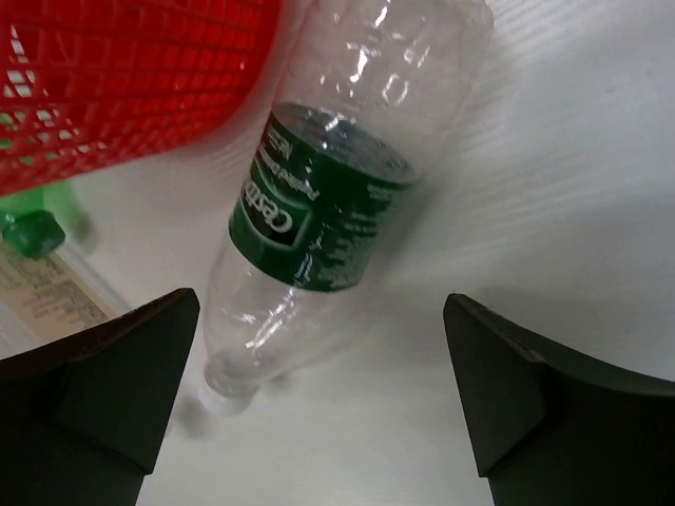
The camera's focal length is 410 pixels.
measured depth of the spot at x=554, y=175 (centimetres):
16
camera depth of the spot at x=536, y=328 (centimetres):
18
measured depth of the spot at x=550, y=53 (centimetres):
15
